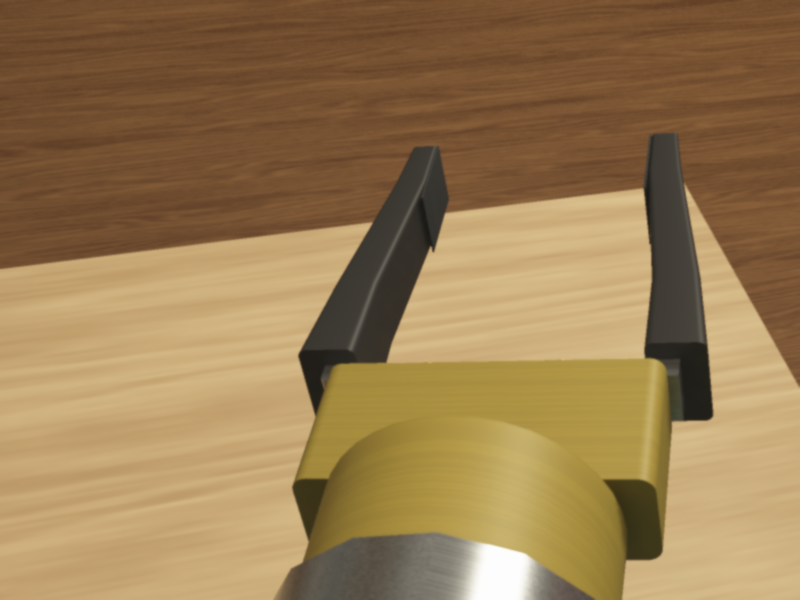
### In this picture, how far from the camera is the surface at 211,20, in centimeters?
228.6 centimeters or so.

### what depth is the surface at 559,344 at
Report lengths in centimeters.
Roughly 78.4 centimeters.

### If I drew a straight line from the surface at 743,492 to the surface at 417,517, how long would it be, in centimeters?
My estimate is 45.4 centimeters.

